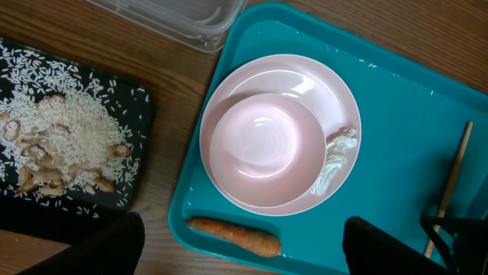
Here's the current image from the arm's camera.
| the carrot at pixel <253, 240> alignment move from the tool axis | Right by 11 mm / down by 173 mm |
| sideways offset of the teal tray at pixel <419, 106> from fingertips | Right by 222 mm |
| the pink bowl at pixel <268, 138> left/right from fingers | Right by 29 mm |
| horizontal and vertical end effector correction for the plate at pixel <292, 76> | Right by 53 mm / up by 13 mm |
| the teal tray offset from the fingertips along pointing direction | 227 mm |
| the pink bowl depth | 291 mm |
| forward distance from the gripper tips along the tool axis to the plate at pixel <292, 76> | 205 mm |
